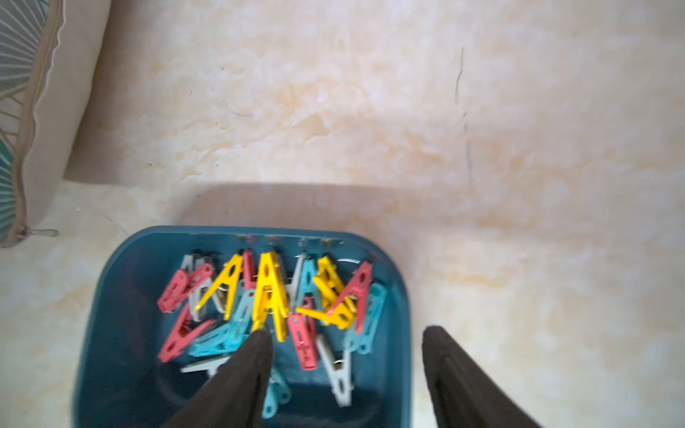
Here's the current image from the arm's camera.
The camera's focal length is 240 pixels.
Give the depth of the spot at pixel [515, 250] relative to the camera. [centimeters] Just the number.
22.0
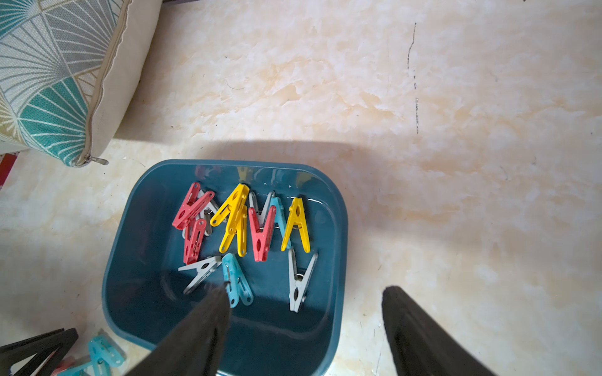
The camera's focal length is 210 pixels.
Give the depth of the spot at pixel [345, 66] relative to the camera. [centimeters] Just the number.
28.3
